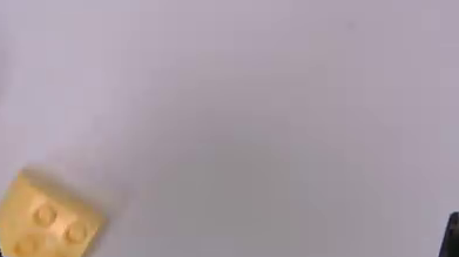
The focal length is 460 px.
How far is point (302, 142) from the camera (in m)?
0.237
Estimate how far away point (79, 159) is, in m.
0.226
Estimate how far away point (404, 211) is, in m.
0.239
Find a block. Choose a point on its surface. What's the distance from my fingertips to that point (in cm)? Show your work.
Where the fingertips would meet: at (219, 242), depth ≈ 9.5 cm
Block: at (48, 225), depth ≈ 20.3 cm
Ahead = object depth - fingertip depth = 20.3 - 9.5 = 10.8 cm
Right of the fingertips ≈ -7.5 cm
Down from the fingertips ≈ 3.3 cm
Distance = sqrt(ahead^2 + right^2 + down^2) = sqrt(10.8^2 + (-7.5)^2 + 3.3^2) = 13.6 cm
